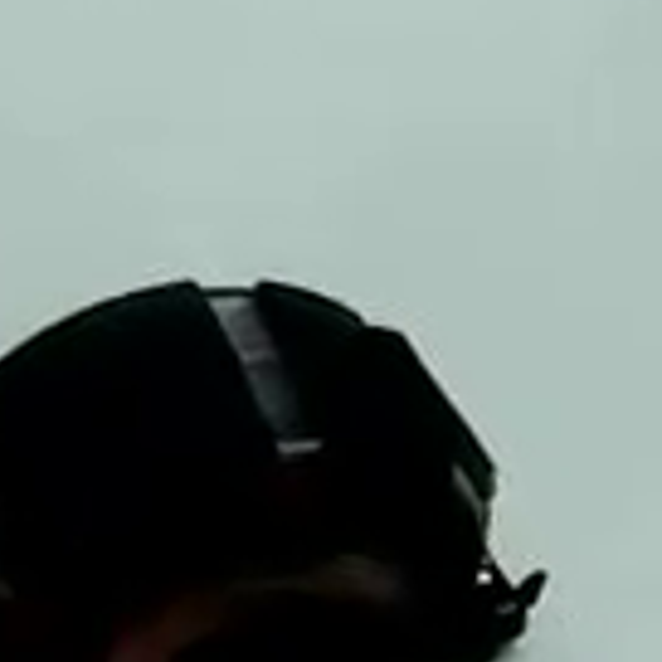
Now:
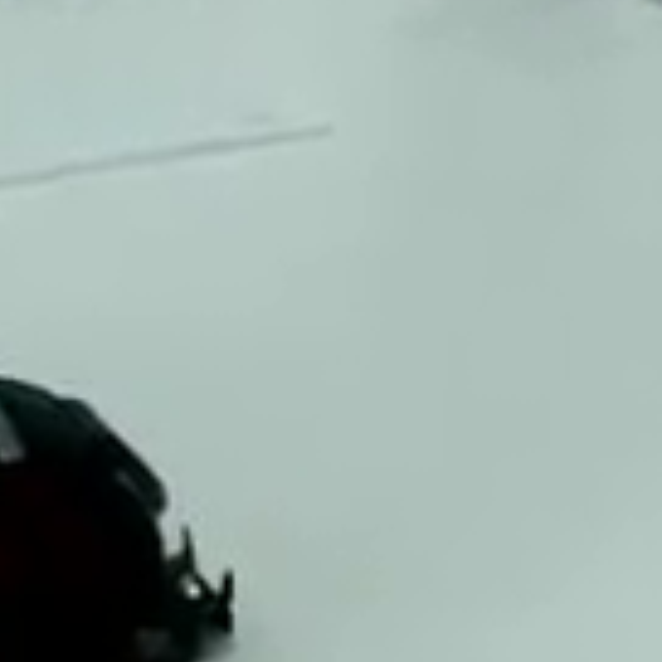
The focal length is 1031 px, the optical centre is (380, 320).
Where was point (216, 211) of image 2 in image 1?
[503, 33]
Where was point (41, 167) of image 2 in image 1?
out of view
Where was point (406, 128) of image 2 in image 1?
out of view
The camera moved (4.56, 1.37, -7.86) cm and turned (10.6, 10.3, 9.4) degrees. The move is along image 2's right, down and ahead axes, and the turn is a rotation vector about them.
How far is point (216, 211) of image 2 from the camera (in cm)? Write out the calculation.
Same point in image 1: (503, 33)
Lens distortion: too large to triangulate
Depth by eye ≈ 54.5 cm
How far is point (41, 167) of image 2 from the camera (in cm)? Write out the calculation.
Same point in image 1: out of view, so can't triangulate
Depth by eye ≈ 58.0 cm
